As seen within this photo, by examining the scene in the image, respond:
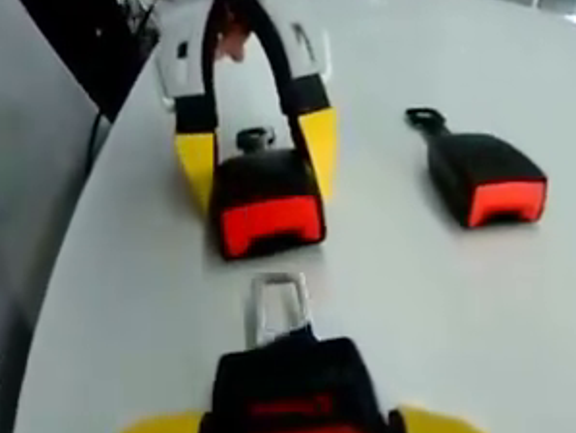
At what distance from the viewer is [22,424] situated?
12.5 centimetres

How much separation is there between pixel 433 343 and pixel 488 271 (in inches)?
2.04

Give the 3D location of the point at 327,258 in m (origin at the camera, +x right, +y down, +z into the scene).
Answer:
(0.019, 0.020, 0.192)

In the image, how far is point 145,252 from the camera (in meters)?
0.209

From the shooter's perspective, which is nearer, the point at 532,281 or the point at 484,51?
the point at 532,281

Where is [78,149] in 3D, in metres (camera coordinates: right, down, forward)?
(-0.189, -0.062, 0.331)

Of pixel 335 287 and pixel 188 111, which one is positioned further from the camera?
pixel 188 111

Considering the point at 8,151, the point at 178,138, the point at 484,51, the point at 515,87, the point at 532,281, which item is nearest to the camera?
the point at 532,281

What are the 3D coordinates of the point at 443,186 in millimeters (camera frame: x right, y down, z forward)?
(87, -17, 216)

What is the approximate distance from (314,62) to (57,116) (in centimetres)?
23.9

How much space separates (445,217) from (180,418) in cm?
16.9

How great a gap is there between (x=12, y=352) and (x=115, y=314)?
73 millimetres

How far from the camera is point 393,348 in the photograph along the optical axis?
147mm

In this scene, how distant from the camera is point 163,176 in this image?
274 mm

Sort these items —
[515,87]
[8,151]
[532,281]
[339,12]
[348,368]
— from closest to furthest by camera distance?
[348,368]
[532,281]
[8,151]
[515,87]
[339,12]

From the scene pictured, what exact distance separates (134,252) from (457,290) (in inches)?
6.45

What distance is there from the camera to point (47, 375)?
145mm

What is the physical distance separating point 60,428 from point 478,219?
21.1 cm

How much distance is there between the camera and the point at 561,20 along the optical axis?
0.902 metres

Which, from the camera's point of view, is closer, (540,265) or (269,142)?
(540,265)

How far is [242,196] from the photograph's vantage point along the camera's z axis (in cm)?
18.6

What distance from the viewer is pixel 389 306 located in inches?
6.46

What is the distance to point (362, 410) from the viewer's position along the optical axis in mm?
102
